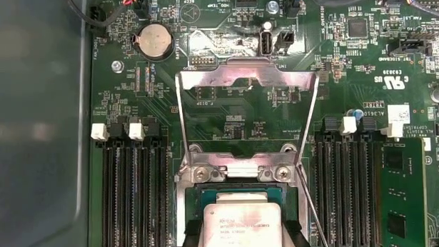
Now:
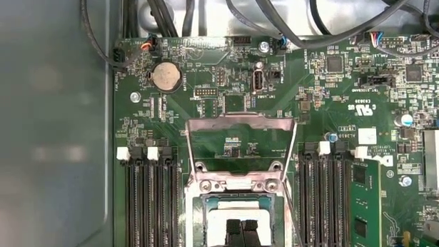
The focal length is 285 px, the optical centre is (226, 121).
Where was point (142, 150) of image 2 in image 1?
[123, 128]
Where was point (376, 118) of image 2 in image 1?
[409, 93]
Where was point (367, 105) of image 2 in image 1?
[397, 77]
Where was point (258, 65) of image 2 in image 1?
[265, 25]
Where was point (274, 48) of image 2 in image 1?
[285, 9]
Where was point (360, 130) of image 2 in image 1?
[389, 107]
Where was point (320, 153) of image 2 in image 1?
[344, 132]
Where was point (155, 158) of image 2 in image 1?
[139, 137]
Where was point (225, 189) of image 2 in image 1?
[226, 177]
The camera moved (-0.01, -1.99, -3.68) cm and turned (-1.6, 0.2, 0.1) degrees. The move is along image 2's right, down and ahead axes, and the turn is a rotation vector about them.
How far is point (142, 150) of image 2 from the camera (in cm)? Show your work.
Same point in image 1: (123, 128)
Lens distortion: small
Without the rotation = (123, 128) rotated by (1.6, -0.2, -0.1) degrees = (122, 120)
Disparity in y = 120 − 150 = -30 px
Pixels from centre = 120 − 121 = -1 px
Depth = (focal length × move down − pixels from centre × move ahead) / disparity = (285 × (-1.99) − (-1) × (-3.68)) / (-30) = (-567.15 − 3.68) / (-30) = -570.83 / (-30) = 19.0 cm
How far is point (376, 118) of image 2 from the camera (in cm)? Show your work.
Same point in image 1: (409, 93)
Lens distortion: small
Without the rotation = (409, 93) rotated by (1.6, -0.2, -0.1) degrees = (408, 85)
Disparity in y = 85 − 118 = -33 px
Pixels from centre = 85 − 121 = -36 px
Depth = (focal length × move down − pixels from centre × move ahead) / disparity = (285 × (-1.99) − (-36) × (-3.68)) / (-33) = (-567.15 − 132.48) / (-33) = -699.63 / (-33) = 21.2 cm
